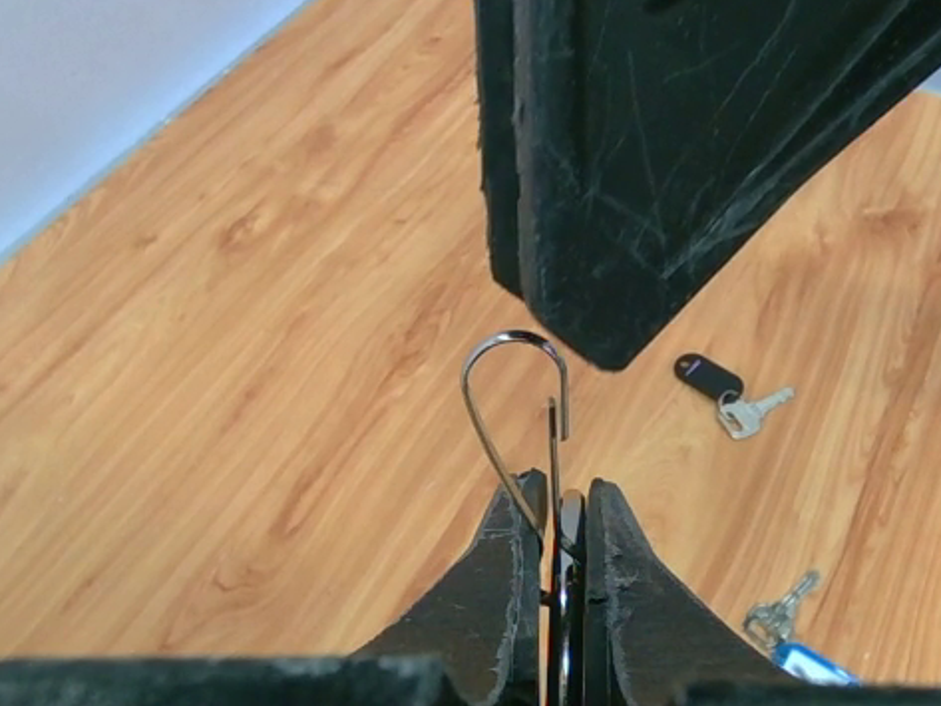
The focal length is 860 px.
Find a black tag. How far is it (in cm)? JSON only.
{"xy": [701, 372], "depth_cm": 53.8}
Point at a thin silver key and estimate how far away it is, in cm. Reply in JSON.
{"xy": [741, 412], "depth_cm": 52.1}
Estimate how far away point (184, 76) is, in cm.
76.4
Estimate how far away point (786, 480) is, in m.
0.496
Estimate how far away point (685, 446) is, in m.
0.514
